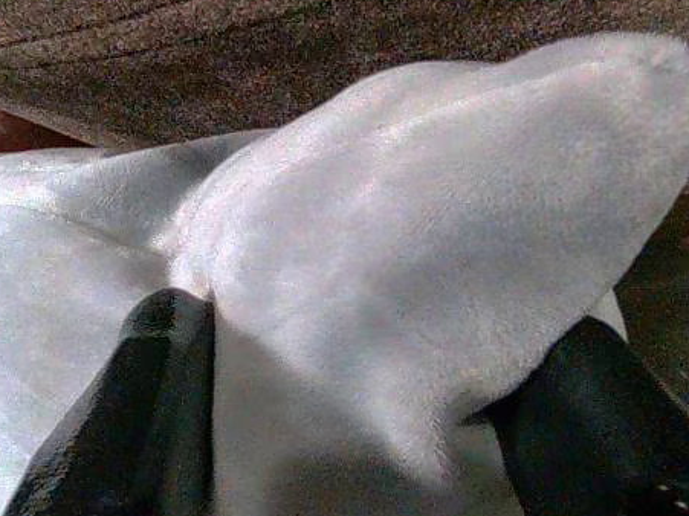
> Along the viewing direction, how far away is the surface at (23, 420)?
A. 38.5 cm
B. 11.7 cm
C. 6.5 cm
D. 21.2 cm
B. 11.7 cm
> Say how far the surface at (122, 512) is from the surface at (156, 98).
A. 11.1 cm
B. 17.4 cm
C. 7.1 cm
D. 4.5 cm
A. 11.1 cm
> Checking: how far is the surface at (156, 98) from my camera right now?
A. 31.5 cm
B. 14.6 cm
B. 14.6 cm
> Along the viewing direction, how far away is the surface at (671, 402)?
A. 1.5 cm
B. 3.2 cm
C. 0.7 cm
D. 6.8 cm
D. 6.8 cm
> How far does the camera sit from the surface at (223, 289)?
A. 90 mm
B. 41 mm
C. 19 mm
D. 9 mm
A. 90 mm
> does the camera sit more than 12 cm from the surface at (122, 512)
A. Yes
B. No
B. No
